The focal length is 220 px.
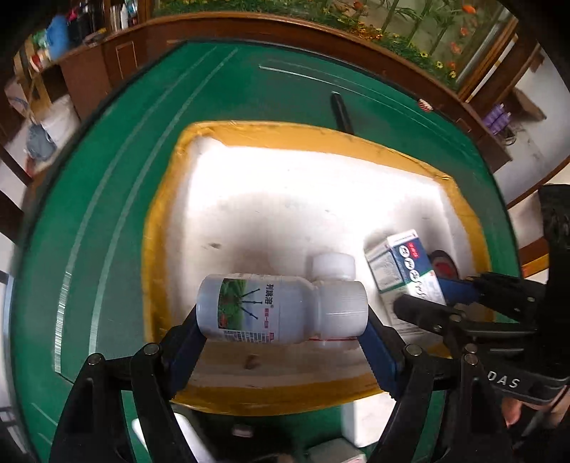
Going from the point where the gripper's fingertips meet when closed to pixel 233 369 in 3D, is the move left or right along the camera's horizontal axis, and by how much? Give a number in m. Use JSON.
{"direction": "left", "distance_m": 0.031}

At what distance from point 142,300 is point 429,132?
1.658ft

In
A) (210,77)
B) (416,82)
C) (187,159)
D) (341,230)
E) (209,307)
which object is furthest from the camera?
(416,82)

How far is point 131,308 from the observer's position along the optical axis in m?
0.13

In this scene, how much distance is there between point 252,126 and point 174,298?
0.14 metres

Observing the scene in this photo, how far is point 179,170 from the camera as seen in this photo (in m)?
0.14

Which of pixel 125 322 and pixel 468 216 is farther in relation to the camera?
pixel 468 216

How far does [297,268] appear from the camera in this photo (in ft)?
0.52

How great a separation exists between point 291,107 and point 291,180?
0.13 meters

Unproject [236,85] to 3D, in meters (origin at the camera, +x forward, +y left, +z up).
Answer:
(0.240, 0.063, 0.222)

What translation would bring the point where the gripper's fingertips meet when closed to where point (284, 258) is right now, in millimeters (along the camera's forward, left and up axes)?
(29, -2, 25)

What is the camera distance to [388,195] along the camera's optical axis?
8.02 inches

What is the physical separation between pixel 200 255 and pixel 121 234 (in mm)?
76

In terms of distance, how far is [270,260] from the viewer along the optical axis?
15.7 cm

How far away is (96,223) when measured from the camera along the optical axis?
14.1 centimetres

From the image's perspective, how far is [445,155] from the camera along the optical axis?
11.63 inches

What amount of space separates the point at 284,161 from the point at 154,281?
0.15m

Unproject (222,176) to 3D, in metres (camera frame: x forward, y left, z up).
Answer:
(0.173, 0.050, 0.058)

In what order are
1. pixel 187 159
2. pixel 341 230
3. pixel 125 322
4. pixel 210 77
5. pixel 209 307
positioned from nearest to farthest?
pixel 209 307 → pixel 125 322 → pixel 187 159 → pixel 341 230 → pixel 210 77

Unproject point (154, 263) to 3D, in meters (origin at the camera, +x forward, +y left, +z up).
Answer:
(0.111, 0.074, -0.011)

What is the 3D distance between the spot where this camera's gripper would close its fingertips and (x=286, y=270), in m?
0.03

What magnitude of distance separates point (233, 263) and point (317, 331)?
8.0cm

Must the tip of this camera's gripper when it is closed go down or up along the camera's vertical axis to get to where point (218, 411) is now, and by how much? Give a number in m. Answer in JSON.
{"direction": "down", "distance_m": 0.044}

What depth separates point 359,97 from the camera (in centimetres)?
29.2

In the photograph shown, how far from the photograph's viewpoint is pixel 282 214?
17.2 cm

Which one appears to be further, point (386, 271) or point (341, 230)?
point (341, 230)

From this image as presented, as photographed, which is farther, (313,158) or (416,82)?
(416,82)
